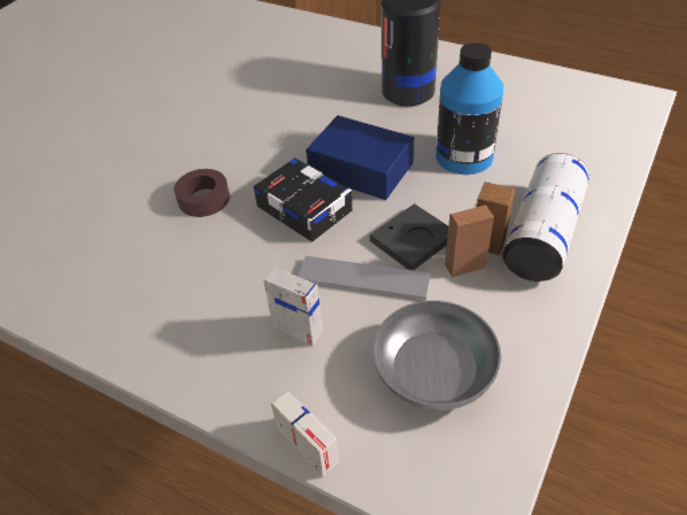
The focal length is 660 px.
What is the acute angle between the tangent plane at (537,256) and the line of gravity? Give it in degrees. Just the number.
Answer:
0
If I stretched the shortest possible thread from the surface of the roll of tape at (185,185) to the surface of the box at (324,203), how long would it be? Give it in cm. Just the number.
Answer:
3.3
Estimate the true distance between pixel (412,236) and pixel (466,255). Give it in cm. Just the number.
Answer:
6.7
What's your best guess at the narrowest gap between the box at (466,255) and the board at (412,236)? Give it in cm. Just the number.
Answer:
1.6
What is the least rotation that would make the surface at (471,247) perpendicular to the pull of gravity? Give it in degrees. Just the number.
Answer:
90
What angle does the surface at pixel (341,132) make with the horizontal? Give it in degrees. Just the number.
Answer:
0
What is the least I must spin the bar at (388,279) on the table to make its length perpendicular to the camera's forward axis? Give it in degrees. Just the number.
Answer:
13
